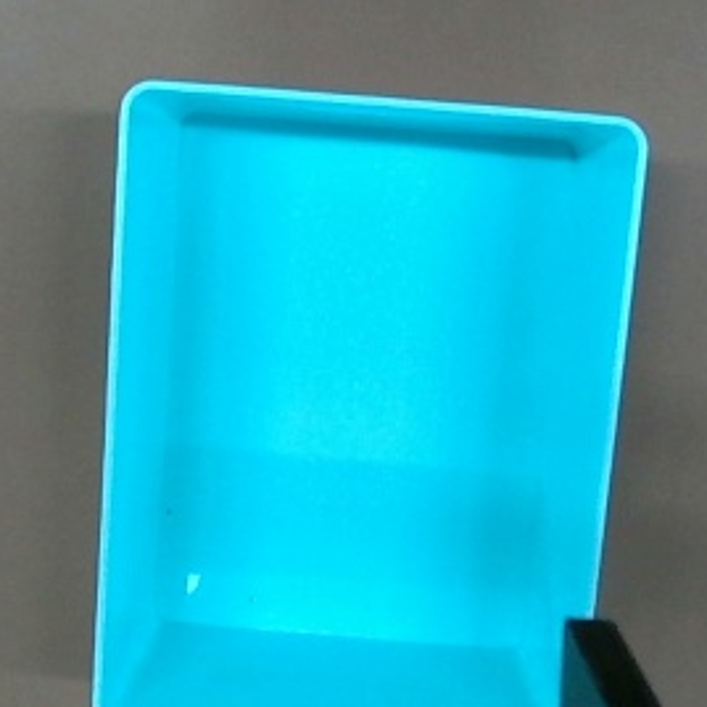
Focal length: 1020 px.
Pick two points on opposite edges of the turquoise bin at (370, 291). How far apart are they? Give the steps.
Real size: about 24.5 cm
Edge pixels: (108, 404), (613, 444)
Apparent size = sqrt((613 - 108)^2 + (444 - 404)^2) = 507 px
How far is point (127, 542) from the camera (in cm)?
53.4
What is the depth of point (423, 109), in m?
0.47
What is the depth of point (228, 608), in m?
0.60
